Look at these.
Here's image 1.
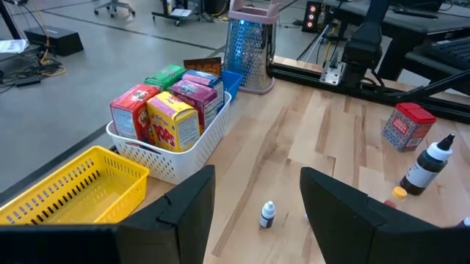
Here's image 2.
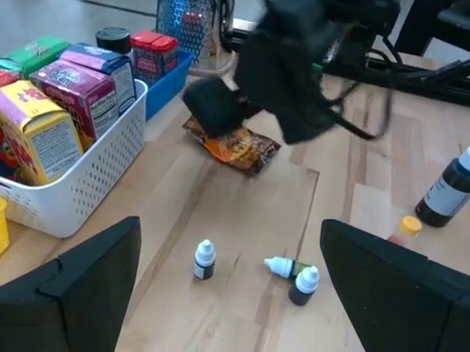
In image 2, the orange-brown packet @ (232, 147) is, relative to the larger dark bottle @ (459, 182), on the left.
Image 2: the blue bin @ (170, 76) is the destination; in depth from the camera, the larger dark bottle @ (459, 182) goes farther
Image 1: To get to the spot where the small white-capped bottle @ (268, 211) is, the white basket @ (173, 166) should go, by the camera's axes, 135 millimeters to the right, 58 millimeters down and 25 millimeters back.
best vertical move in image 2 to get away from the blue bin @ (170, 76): down
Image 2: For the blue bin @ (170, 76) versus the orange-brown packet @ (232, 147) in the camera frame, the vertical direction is up.
